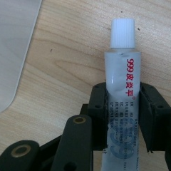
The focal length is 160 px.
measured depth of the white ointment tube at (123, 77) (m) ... 0.076
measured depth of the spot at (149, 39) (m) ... 0.097
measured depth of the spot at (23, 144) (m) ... 0.063
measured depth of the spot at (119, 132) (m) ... 0.081
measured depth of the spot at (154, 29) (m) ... 0.095
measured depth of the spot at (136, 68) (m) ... 0.074
